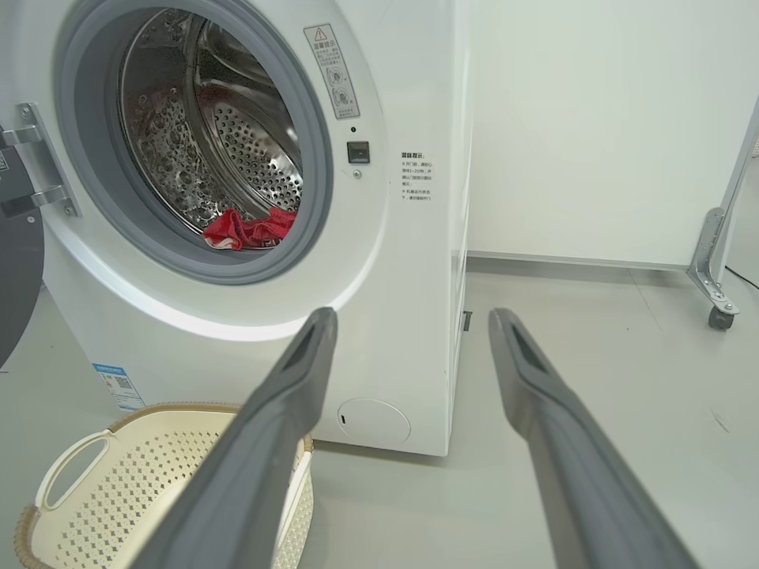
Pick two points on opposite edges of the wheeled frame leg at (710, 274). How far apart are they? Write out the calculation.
True size ≈ 24.2 cm
Edges: (703, 224), (718, 329)
Size in pixels = √((718 - 703)² + (329 - 224)²) = 106 px
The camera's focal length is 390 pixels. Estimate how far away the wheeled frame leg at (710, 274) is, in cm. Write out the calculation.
Distance from the camera = focal length × true size / size in pixels = 390 × 24.2 / 106 = 89.0 cm
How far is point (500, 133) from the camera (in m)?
0.875
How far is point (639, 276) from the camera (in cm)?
104.3
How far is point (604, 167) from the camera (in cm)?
86.4
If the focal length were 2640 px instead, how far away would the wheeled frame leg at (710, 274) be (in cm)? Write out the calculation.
Distance from the camera = focal length × true size / size in pixels = 2640 × 24.2 / 106 = 602.7 cm
